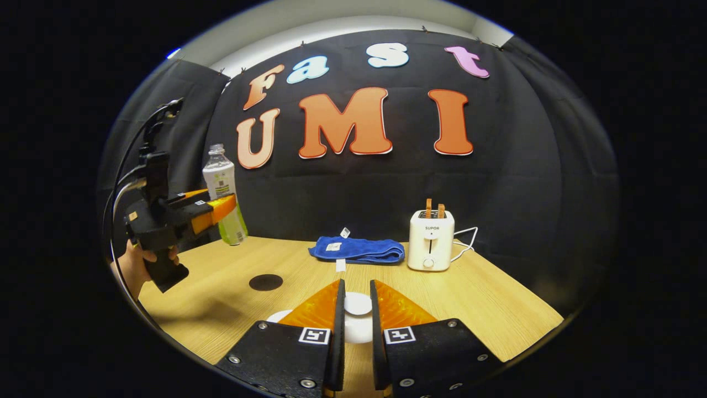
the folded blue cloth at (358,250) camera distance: 54.4 cm
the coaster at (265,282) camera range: 37.2 cm
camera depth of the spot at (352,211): 64.7 cm
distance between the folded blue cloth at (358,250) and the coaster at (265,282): 30.2 cm
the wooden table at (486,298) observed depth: 22.9 cm
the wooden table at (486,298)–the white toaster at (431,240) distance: 21.3 cm
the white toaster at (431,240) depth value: 38.9 cm
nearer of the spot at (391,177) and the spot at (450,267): the spot at (450,267)
